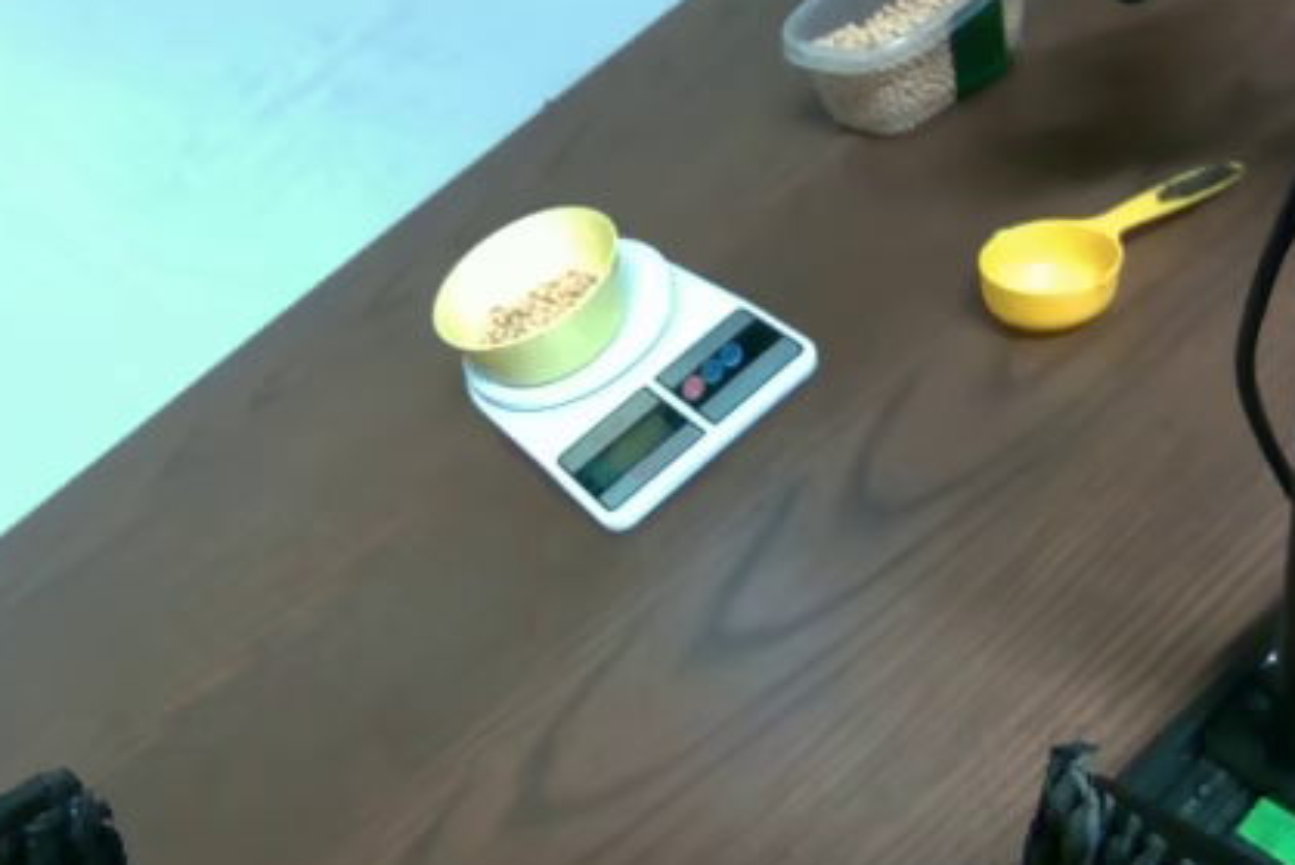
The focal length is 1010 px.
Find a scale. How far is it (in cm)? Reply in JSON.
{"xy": [701, 364], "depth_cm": 56.8}
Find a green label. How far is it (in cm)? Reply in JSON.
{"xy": [1274, 829], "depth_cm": 31.1}
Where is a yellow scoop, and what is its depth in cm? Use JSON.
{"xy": [1051, 258], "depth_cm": 50.6}
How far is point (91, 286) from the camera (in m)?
0.79
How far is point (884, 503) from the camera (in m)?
0.48
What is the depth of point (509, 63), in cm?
89.5
